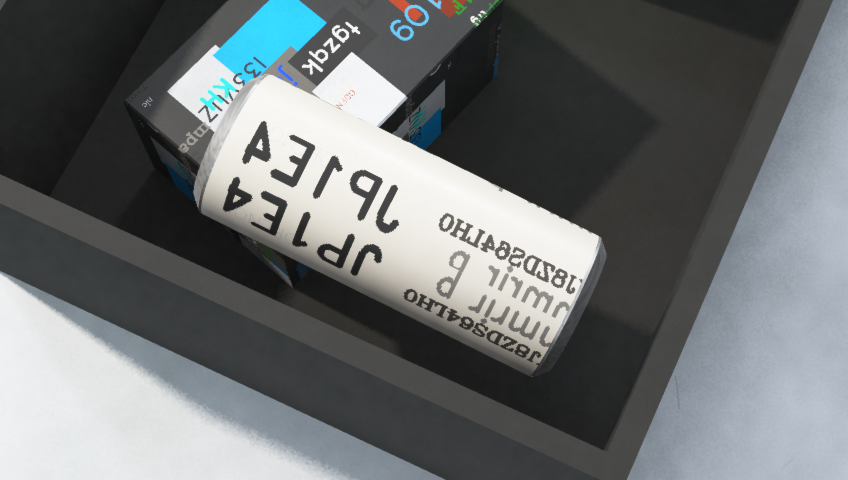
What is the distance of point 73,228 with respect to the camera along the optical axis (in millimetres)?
478

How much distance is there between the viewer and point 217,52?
21.84 inches

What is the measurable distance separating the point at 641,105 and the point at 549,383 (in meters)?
0.124

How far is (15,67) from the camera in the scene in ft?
1.745

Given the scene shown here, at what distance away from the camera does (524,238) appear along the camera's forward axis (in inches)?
19.24

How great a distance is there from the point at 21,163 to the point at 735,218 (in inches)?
10.60

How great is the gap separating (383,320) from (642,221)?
0.111m

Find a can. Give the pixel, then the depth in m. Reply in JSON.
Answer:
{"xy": [399, 224], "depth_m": 0.486}

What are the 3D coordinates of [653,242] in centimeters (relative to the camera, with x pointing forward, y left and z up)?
(59.8, -9.1, -0.1)

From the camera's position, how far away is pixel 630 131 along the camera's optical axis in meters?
0.614

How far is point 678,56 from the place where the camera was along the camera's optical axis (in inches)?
24.61

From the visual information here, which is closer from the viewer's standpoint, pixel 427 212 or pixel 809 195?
pixel 427 212

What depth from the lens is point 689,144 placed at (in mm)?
612

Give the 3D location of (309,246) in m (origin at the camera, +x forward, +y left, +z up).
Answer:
(0.495, 0.038, -0.002)

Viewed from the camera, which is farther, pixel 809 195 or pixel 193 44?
pixel 809 195

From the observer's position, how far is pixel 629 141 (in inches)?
24.12

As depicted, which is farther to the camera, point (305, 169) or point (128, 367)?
point (128, 367)

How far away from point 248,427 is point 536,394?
0.112m
